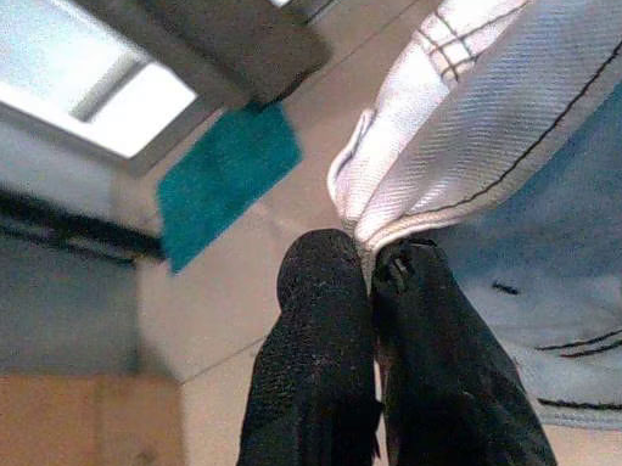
> How far from the camera would you say the surface at (448, 318) is? Use meters. Round it. Digits only.
0.07
> which one is more distant the surface at (526, 127) or the surface at (13, 437)
surface at (13, 437)
> Does the surface at (598, 338) appear deeper in the image than the surface at (402, 189)?
Yes
> How far is it from the surface at (598, 338) over to the surface at (526, 127)? Use meters. Round it. Digits only.
0.07
> distance from the surface at (177, 51) to the surface at (448, 318)? Use meters. Round it. Digits only.
1.02
